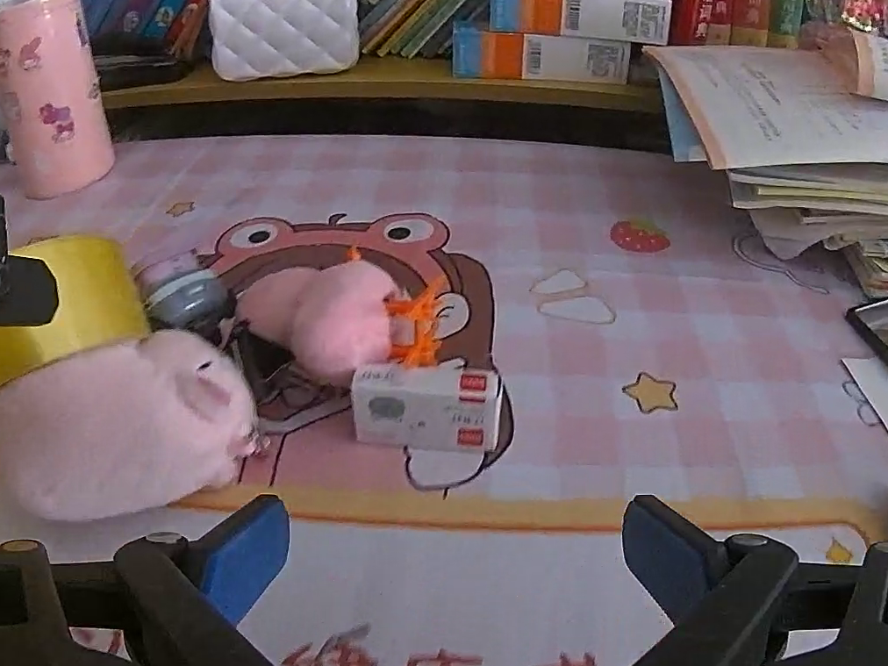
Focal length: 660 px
Question: what depth is the small white carton at
1. 61.4 cm
2. 39.2 cm
3. 25.0 cm
Answer: 3

Question: I'd like to know which is nearer the camera: the tape or the bench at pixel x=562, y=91.
1. the bench
2. the tape
Answer: 2

Question: The larger plush at pixel x=115, y=439 is how far from the small white carton at pixel x=426, y=412?
1. 5.9 cm
2. 11.6 cm
Answer: 2

